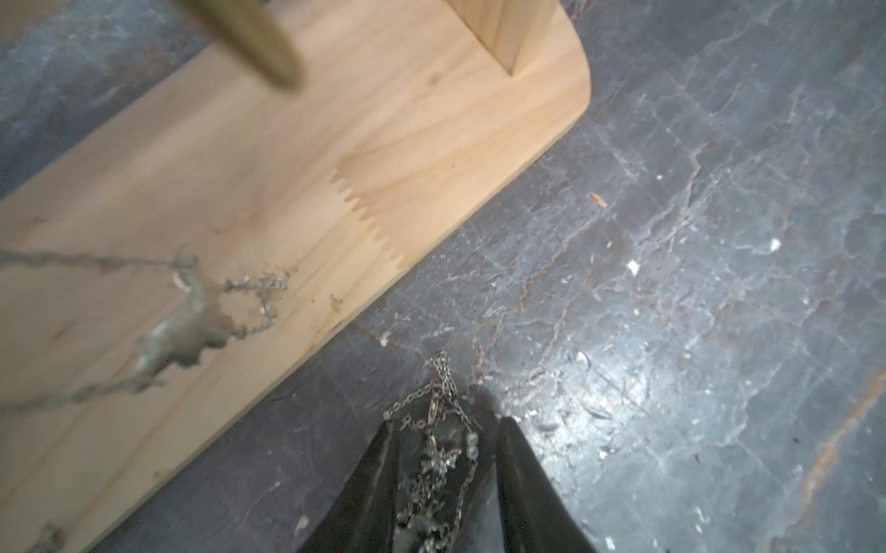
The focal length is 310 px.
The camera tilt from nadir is 4 degrees.
